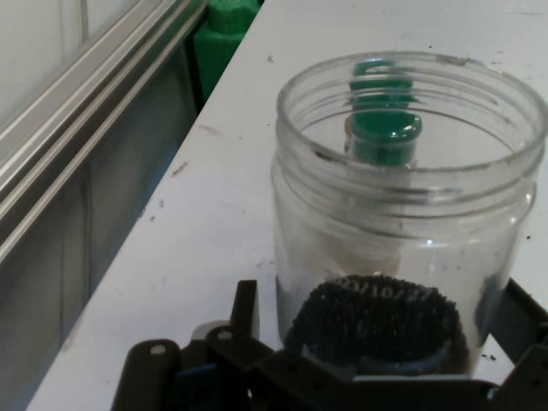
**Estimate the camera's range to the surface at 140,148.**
About 784 mm.

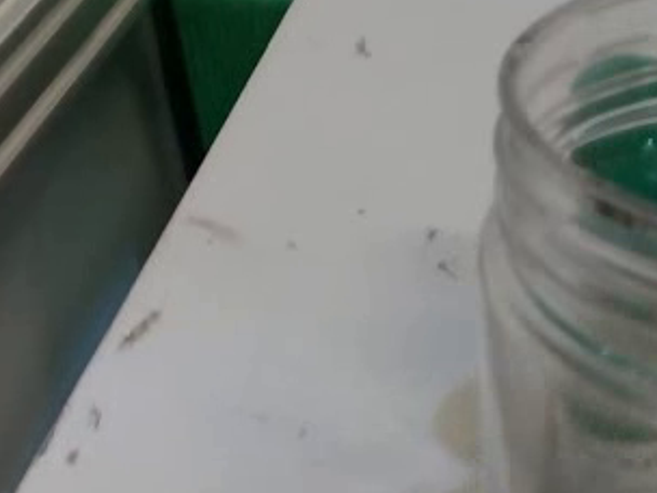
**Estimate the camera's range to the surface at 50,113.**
About 636 mm.

